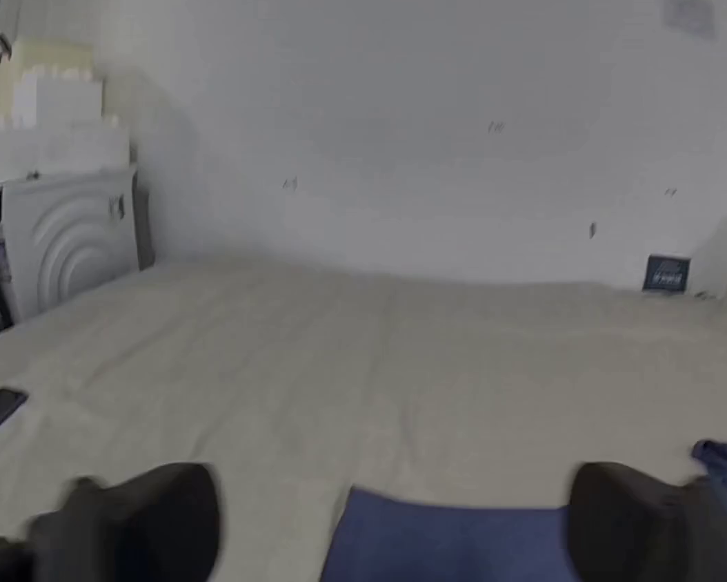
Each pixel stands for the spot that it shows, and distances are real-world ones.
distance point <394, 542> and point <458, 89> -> 1.148 meters
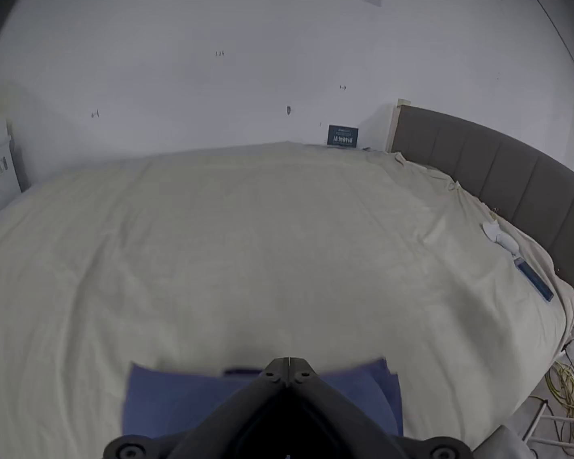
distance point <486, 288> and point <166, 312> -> 0.531 meters
